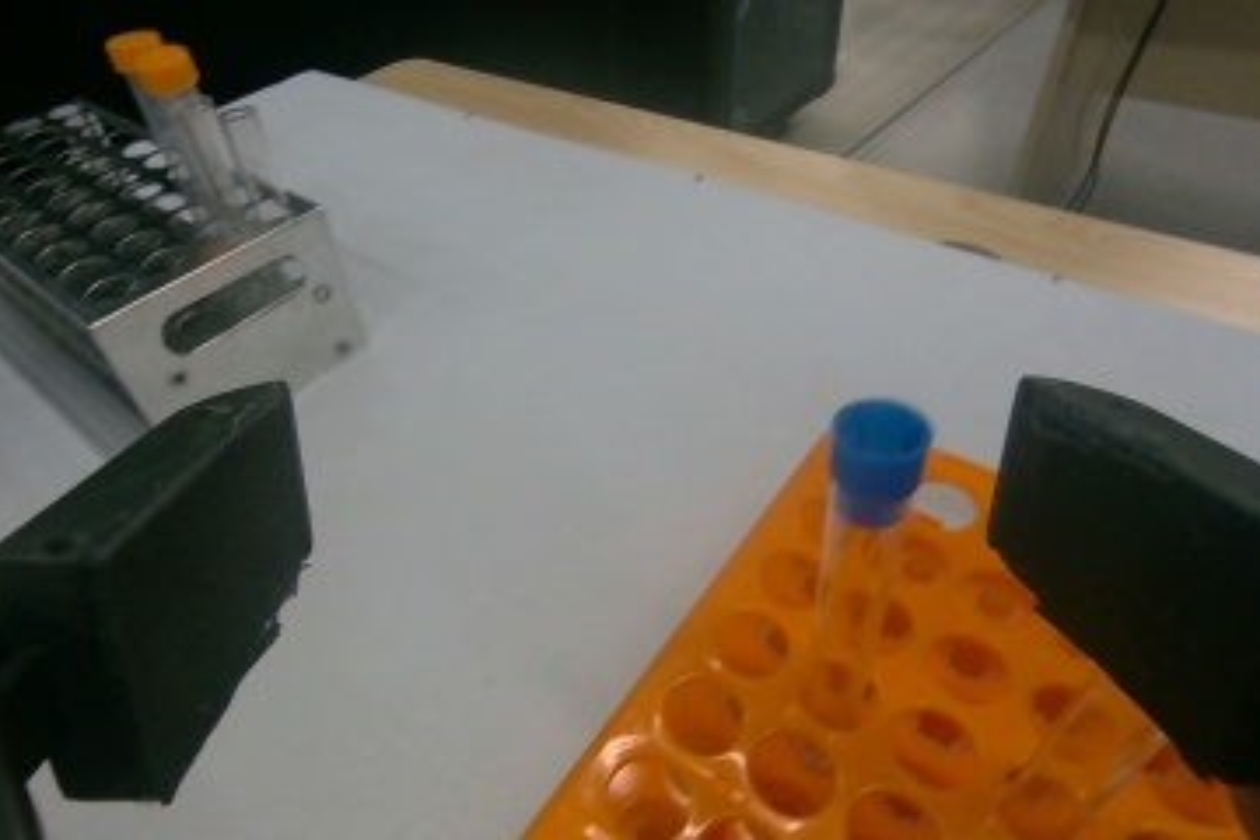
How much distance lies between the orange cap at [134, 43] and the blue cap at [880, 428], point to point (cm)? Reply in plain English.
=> The distance from the orange cap at [134, 43] to the blue cap at [880, 428] is 33.6 centimetres.
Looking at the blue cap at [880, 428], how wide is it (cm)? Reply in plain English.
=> To fit around the blue cap at [880, 428], the fingers should spread 1.4 centimetres.
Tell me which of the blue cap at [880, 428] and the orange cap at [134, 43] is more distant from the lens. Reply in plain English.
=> Comparing the orange cap at [134, 43] and the blue cap at [880, 428], the more distant object is the orange cap.
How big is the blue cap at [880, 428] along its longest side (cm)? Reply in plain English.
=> In the real world, the longest dimension of the blue cap at [880, 428] is about 2.2 centimetres.
